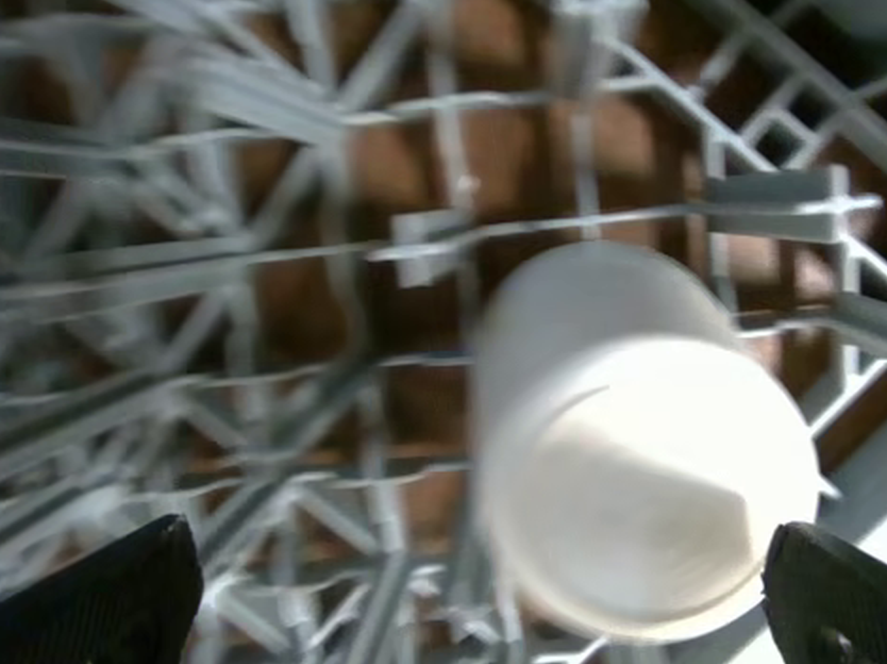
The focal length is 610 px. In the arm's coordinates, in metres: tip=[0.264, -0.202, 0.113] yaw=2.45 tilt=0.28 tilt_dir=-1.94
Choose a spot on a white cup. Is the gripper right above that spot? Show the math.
White cup: at (642, 459)
Where the gripper would land: (515, 373)
Error right in the image ~ 0.028 m
Error up in the image ~ 0.007 m, after correcting for the viewing angle (in raw pixels, the point is below the landing spot)
Image right, in the arm's axes = (cos(yaw), sin(yaw)) = (cos(2.45), sin(2.45)) = (-0.770, 0.638)
Image up, in the arm's axes = (-sin(yaw), cos(yaw)) = (-0.638, -0.770)
Move = error right * image right + error up * image up = 0.028 * (-0.770, 0.638) + 0.007 * (-0.638, -0.770) = (-0.026, 0.012) m
Goal = tip + move = (0.264, -0.202) + (-0.026, 0.012) = (0.238, -0.190) m
Length of the move = sqrt((-0.026)**2 + 0.012**2) = 0.029 m
Lined up (within 0.02 m)? 0.029 >= 0.02, so no
